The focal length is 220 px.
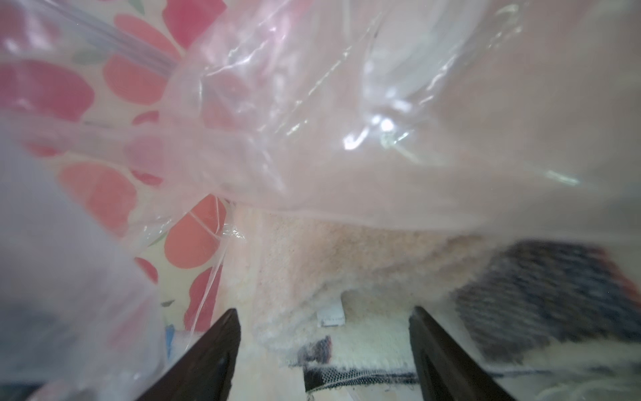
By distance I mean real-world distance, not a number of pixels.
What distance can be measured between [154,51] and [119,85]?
4.30 inches

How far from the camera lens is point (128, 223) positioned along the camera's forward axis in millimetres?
484

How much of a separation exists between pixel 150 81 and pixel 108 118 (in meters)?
0.130

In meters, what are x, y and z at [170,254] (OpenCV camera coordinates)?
(-0.359, 0.130, 0.538)

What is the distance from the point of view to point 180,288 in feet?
1.772

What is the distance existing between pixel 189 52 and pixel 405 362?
68.6 cm

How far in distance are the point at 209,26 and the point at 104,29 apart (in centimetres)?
23.8

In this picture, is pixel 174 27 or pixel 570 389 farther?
pixel 174 27

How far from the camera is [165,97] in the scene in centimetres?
57.1

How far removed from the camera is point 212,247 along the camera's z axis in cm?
60.0

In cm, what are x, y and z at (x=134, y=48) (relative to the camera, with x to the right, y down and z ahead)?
(-43.2, -32.1, 52.1)

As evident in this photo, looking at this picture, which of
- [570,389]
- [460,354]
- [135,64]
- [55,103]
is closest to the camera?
[460,354]

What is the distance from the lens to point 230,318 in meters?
0.087

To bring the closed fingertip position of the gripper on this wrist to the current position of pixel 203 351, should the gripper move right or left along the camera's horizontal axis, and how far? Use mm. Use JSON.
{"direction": "left", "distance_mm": 37}

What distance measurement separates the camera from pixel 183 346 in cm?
37.5

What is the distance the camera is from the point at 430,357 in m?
0.079

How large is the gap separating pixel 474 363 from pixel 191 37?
0.666 meters

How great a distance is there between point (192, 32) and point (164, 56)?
118 mm

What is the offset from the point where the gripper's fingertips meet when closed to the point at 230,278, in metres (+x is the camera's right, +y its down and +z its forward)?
(-0.203, 0.122, 0.413)

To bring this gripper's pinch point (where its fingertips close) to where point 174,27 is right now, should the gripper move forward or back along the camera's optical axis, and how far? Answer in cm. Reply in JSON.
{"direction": "forward", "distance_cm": 39.1}

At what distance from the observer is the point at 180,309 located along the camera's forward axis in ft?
1.747

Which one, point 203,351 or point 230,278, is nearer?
point 203,351

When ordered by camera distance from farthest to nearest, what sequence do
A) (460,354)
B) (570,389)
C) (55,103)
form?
1. (55,103)
2. (570,389)
3. (460,354)

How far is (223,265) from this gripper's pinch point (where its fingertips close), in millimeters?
541

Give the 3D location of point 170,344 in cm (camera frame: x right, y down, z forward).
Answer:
(-24.6, 22.7, 36.9)

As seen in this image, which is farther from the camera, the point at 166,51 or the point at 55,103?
the point at 166,51

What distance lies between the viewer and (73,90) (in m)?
0.465
